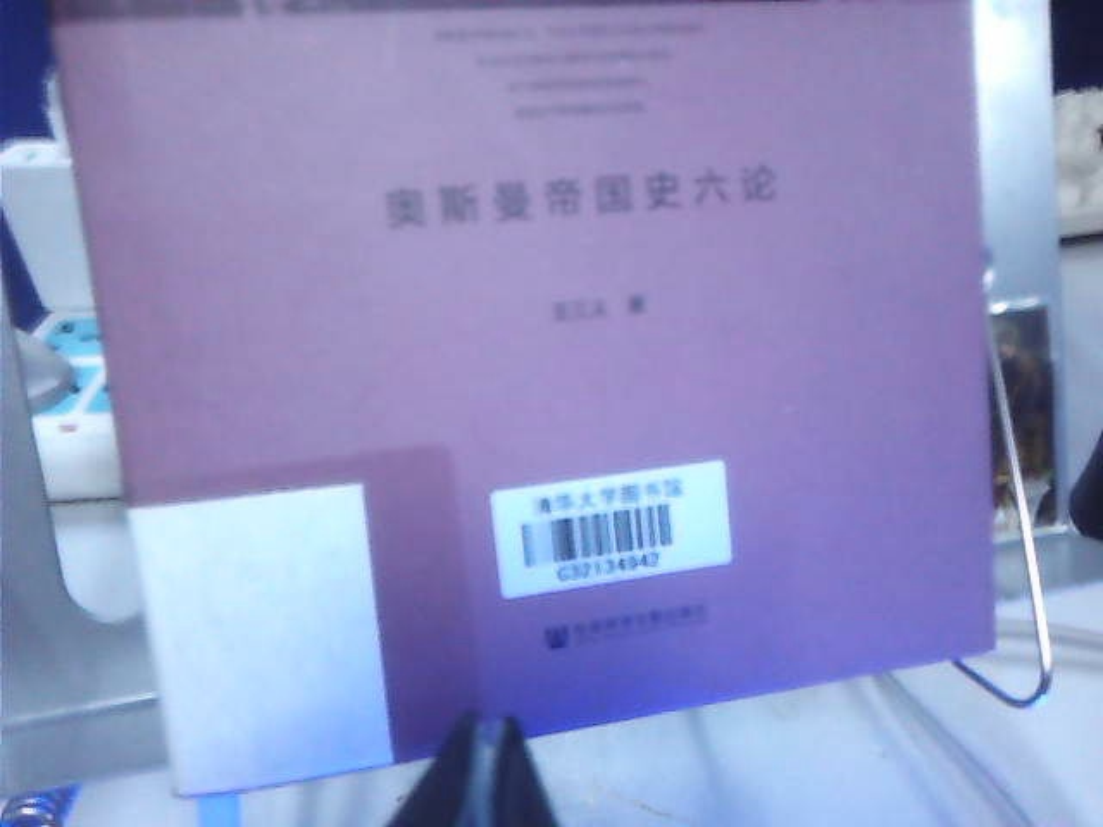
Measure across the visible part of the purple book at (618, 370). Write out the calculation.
Real size ≈ 14.7 cm
Edge pixels: (113, 399), (986, 350)
Size in pixels = √((986 - 113)² + (399 - 350)²) = 874 px
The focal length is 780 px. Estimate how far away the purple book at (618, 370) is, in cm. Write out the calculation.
Depth = focal length × real size / size in pixels = 780 × 14.7 / 874 = 13.1 cm
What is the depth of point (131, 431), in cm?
11.7
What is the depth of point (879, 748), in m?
0.23
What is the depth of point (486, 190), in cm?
12.3
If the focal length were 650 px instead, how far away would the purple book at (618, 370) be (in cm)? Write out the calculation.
Depth = focal length × real size / size in pixels = 650 × 14.7 / 874 = 10.9 cm
